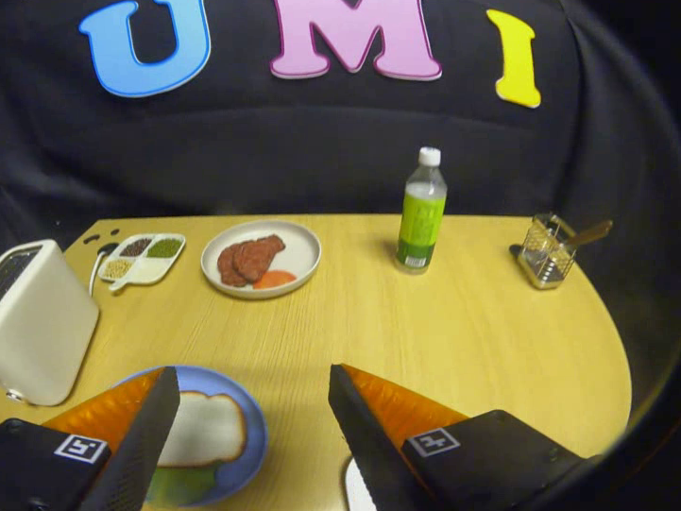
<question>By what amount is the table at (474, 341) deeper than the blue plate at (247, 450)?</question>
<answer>5.5 inches.</answer>
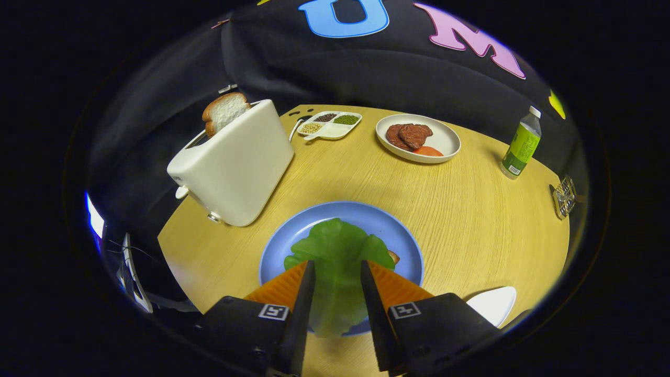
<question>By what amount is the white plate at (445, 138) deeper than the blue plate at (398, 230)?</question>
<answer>5.4 inches.</answer>
